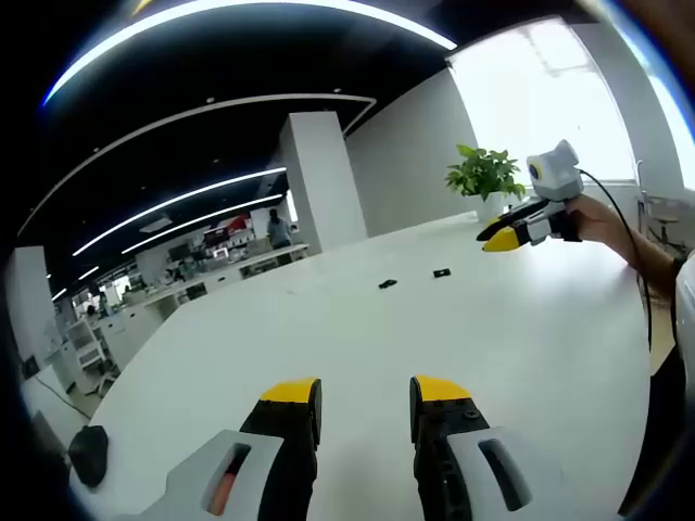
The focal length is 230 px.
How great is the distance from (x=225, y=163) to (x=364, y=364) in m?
4.805

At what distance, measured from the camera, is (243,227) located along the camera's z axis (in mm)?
4771

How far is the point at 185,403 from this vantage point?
0.164m

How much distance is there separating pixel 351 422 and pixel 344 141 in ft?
15.311

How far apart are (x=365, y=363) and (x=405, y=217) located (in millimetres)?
3359

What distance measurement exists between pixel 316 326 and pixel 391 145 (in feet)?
11.275

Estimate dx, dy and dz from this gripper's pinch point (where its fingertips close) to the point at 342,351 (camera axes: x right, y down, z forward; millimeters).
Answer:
(-13, 32, 104)

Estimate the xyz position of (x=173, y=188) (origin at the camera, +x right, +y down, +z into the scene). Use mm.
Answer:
(-3852, -1749, 3387)

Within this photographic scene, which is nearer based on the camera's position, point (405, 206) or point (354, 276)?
point (354, 276)

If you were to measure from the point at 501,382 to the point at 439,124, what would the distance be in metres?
2.986

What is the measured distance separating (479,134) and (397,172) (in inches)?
56.09

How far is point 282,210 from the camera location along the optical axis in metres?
5.139

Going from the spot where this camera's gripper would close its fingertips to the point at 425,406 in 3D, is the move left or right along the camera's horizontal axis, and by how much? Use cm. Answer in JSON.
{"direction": "right", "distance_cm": 2.8}

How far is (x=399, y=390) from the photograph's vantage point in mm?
153

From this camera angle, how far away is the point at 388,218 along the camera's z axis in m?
3.674

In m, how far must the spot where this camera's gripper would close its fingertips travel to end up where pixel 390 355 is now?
0.087

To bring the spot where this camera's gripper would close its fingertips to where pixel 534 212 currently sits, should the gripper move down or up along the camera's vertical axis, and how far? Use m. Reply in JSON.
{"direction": "up", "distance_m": 0.135}

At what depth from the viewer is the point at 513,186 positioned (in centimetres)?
78.3

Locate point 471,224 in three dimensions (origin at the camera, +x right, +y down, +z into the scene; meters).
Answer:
(0.491, -0.206, 0.885)

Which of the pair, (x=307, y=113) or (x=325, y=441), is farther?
(x=307, y=113)

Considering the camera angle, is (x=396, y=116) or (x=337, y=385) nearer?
(x=337, y=385)

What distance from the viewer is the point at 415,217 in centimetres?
318.2

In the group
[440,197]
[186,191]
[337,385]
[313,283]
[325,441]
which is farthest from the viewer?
[186,191]

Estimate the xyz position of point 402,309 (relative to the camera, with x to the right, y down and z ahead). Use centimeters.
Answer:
(5.8, 4.9, 28.9)

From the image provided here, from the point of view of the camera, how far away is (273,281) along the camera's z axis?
2.353 feet

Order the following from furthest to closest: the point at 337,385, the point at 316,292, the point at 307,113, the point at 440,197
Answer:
the point at 307,113 > the point at 440,197 > the point at 316,292 > the point at 337,385

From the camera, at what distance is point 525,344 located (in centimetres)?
14.8
